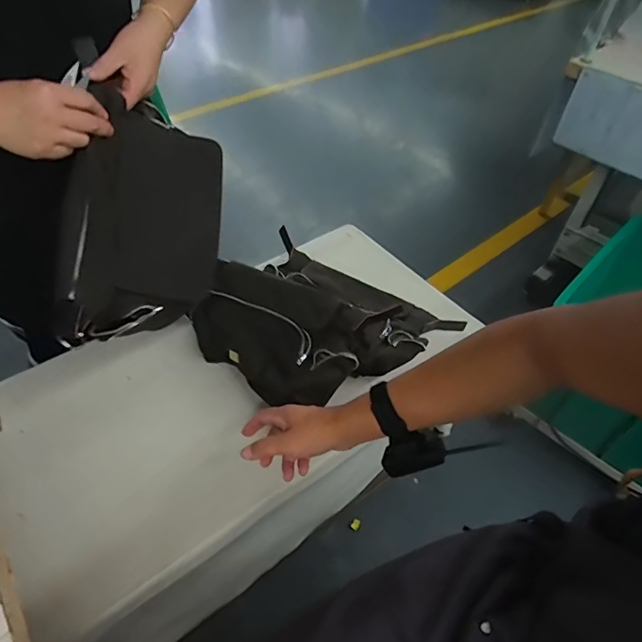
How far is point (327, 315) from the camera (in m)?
0.741
